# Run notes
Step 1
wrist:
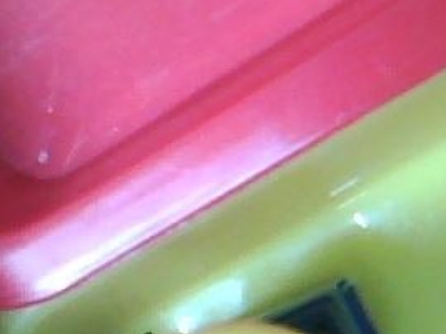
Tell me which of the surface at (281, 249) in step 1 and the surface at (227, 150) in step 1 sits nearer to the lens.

The nearer to the camera, of the surface at (281, 249) in step 1 and the surface at (227, 150) in step 1, is the surface at (227, 150) in step 1.

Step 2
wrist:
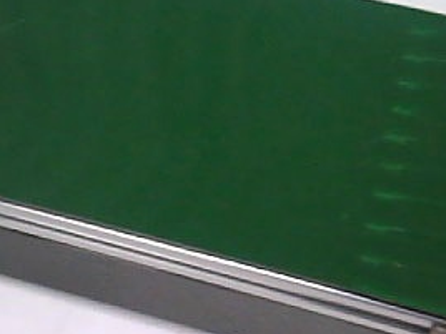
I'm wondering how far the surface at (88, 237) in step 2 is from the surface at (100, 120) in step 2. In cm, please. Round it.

The direct distance between the surface at (100, 120) in step 2 and the surface at (88, 237) in step 2 works out to 5 cm.

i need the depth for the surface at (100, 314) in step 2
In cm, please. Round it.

Relative to the camera, the surface at (100, 314) in step 2 sits at a depth of 36 cm.

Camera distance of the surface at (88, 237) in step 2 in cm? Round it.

The distance between the lens and the surface at (88, 237) in step 2 is 31 cm.

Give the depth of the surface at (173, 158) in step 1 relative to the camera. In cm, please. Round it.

The camera is separated from the surface at (173, 158) in step 1 by 14 cm.

